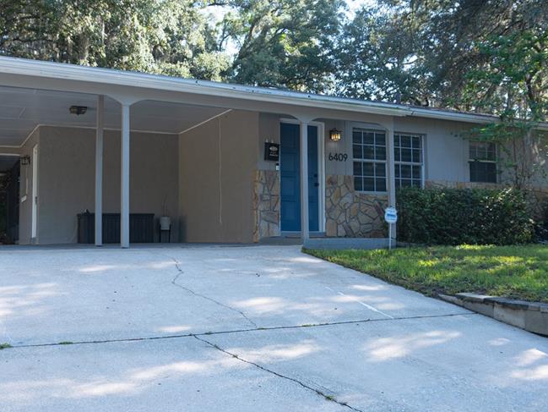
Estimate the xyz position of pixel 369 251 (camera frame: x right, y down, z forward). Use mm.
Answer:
(1547, 738, 9837)

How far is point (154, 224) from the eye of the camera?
1419cm

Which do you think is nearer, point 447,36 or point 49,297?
point 49,297

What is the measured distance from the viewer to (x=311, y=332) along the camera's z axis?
220 inches

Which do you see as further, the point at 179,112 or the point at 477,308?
the point at 179,112

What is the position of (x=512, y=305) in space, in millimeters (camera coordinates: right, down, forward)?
(2487, 1040, 6354)

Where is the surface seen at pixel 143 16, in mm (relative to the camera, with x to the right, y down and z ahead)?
(-3499, -5091, 16238)

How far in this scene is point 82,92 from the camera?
370 inches

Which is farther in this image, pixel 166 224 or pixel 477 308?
pixel 166 224

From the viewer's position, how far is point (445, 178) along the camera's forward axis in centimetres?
1355

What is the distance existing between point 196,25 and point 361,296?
17.1 meters

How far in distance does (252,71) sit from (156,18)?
7.42 m

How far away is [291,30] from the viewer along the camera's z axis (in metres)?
26.1

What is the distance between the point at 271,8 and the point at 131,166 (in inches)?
607

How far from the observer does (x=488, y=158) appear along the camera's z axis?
1420 cm

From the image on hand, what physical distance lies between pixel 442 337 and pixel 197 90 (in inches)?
231

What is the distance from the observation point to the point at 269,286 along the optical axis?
285 inches

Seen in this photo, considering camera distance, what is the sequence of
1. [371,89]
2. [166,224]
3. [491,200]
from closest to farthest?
[491,200] → [166,224] → [371,89]

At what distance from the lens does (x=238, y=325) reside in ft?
18.3

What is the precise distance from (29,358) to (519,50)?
475 inches

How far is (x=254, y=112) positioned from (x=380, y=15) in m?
12.1

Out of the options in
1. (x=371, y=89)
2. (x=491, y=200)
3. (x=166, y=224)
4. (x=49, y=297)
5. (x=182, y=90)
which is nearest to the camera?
(x=49, y=297)

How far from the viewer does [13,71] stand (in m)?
8.53
